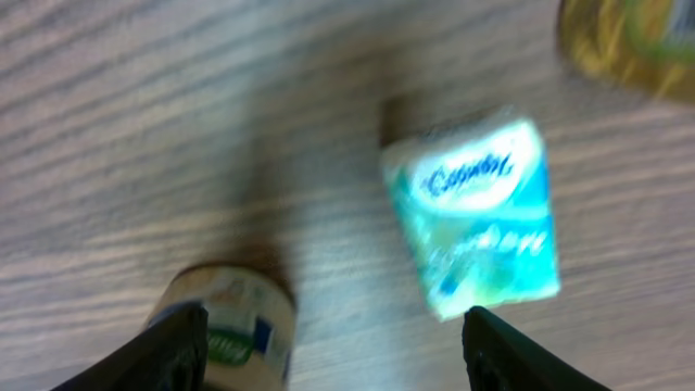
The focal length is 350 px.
Aiming the end effector at the teal packet at (467, 172) requires, in the camera image, a move up.
Measured sideways from the fingers, the position of the teal packet at (467, 172) is 0.041m to the right.
